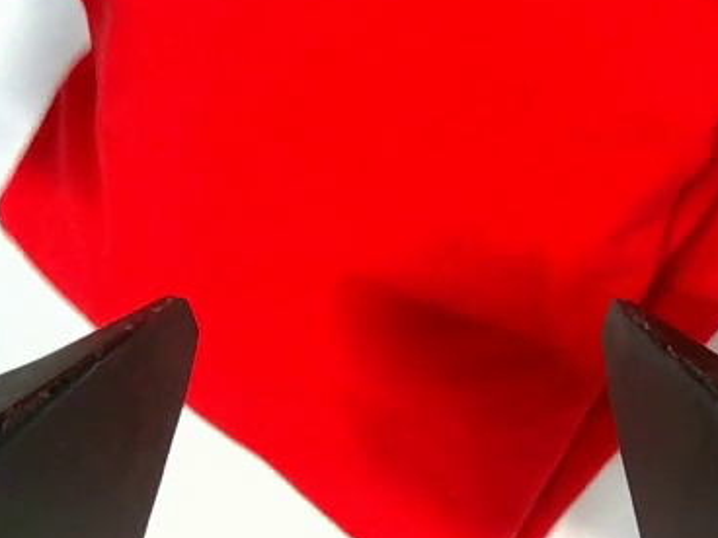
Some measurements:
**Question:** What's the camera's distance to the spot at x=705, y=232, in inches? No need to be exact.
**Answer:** Looks like 6 inches.

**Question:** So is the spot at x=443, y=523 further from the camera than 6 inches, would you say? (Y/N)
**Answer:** Y

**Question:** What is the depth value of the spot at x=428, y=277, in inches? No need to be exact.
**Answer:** Roughly 8 inches from the viewpoint.

